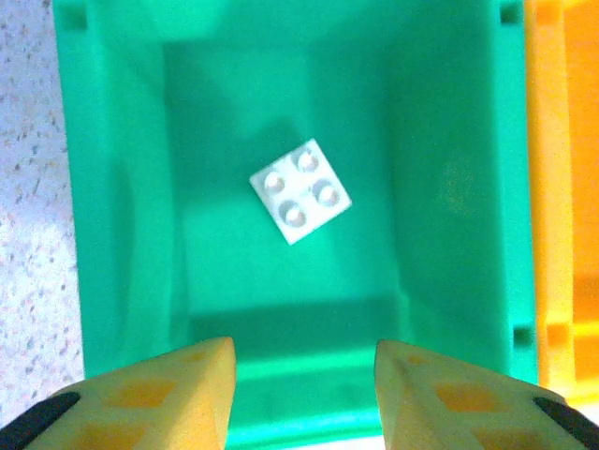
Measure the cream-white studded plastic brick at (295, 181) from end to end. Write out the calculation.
Actual span ≈ 3.2 cm
Endpoints: (280, 157), (322, 224)
Apparent span = sqrt((322 - 280)^2 + (224 - 157)^2) = 79 px
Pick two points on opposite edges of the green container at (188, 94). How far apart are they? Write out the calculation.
Actual span ≈ 11.8 cm
Endpoints: (76, 227), (527, 210)
Apparent span = sqrt((527 - 76)^2 + (227 - 210)^2) = 451 px
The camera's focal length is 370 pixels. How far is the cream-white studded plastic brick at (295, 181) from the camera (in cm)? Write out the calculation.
Depth = focal length * actual span / apparent span = 370 * 3.2 / 79 = 15.0 cm
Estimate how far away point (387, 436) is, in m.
0.081
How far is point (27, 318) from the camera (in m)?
0.159
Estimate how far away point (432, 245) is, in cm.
13.7
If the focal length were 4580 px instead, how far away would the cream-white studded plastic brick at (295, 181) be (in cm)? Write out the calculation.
Depth = focal length * actual span / apparent span = 4580 * 3.2 / 79 = 185.5 cm
